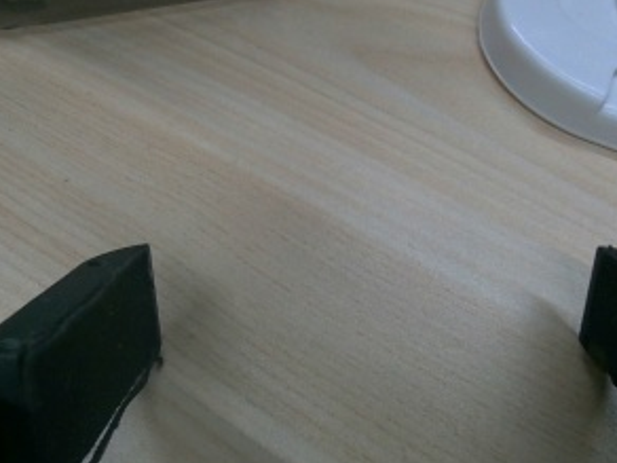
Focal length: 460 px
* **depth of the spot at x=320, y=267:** 10.6 centimetres
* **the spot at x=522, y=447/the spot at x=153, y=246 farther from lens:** the spot at x=153, y=246
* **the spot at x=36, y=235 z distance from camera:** 11.2 centimetres
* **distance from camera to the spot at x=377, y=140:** 12.2 centimetres
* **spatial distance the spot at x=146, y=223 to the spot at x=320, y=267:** 4.4 centimetres
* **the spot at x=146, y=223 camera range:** 11.3 centimetres
